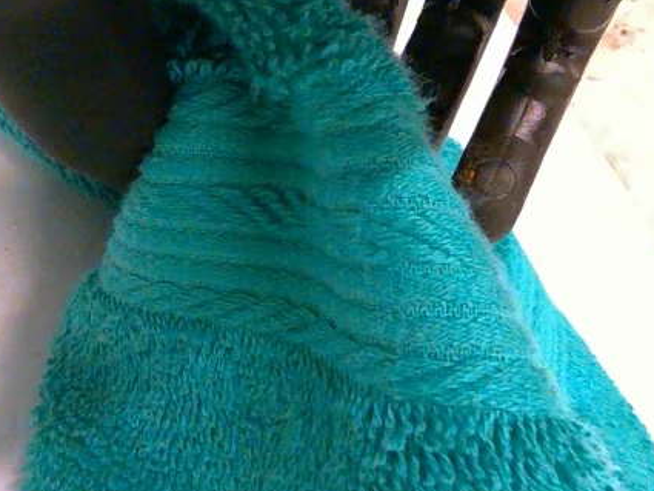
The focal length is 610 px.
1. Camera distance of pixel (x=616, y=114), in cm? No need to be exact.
Pixel (x=616, y=114) sits about 61 centimeters away.
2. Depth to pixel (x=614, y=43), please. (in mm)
597 millimeters or so.
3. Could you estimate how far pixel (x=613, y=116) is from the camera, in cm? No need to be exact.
61 centimeters or so.
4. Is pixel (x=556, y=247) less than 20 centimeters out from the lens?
no
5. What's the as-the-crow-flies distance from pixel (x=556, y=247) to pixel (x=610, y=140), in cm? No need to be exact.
About 30 centimeters.
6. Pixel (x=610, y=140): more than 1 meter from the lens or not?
no
